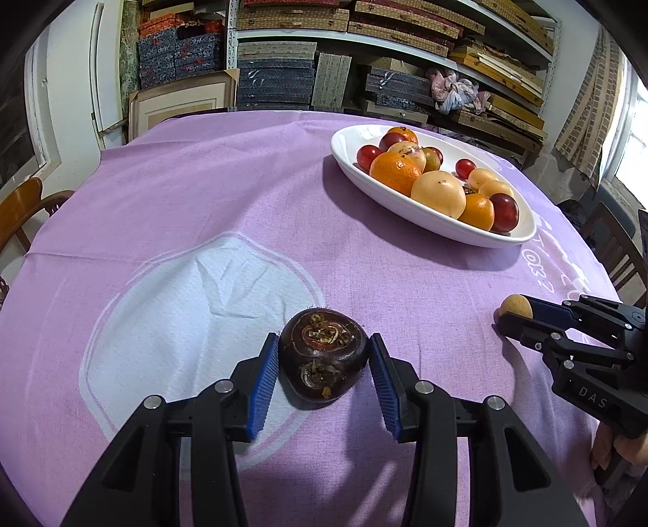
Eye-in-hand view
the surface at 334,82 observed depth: 0.996m
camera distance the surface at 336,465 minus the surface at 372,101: -0.972m
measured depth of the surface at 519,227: 0.212m
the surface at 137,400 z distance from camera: 0.095m
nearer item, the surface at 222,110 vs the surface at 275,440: the surface at 275,440
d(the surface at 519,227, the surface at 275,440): 0.297m
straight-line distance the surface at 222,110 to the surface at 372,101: 0.926m
